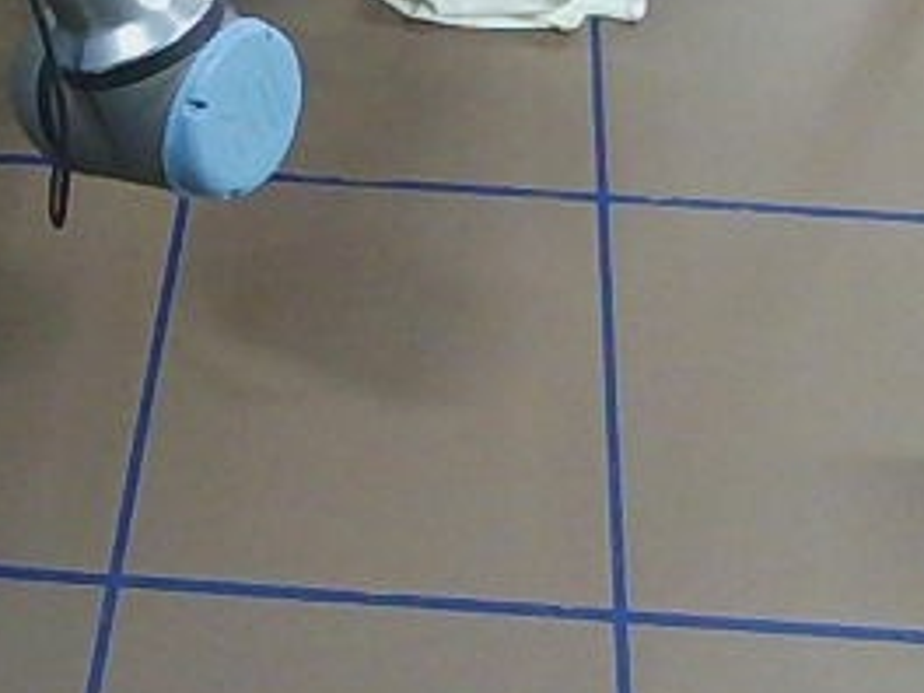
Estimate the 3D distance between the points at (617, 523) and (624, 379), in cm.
13.2
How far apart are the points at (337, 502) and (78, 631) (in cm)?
22.5
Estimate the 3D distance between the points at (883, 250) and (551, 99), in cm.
34.6
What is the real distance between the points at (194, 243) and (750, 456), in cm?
52.6
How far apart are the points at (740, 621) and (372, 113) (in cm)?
58.4
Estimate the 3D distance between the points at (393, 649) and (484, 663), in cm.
7.0
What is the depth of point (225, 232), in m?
1.213
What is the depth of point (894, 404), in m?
1.113
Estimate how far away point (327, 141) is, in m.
1.269
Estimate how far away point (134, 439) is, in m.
1.088
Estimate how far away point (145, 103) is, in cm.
79.3
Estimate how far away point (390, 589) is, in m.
1.014
